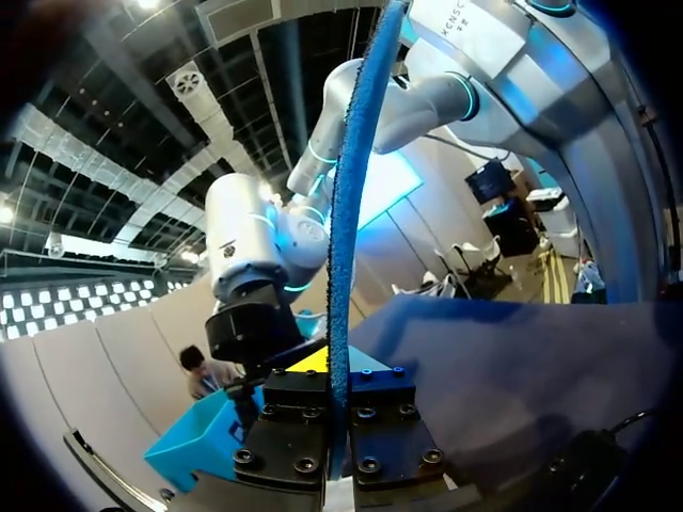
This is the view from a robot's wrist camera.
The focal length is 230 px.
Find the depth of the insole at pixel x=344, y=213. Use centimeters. 6.5 cm
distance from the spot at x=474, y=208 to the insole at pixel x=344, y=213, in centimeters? 267.1 cm
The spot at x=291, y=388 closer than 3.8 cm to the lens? nope
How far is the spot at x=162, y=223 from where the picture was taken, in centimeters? 455.7 cm
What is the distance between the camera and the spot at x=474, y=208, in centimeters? 218.2 cm
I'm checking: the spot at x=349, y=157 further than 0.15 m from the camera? nope
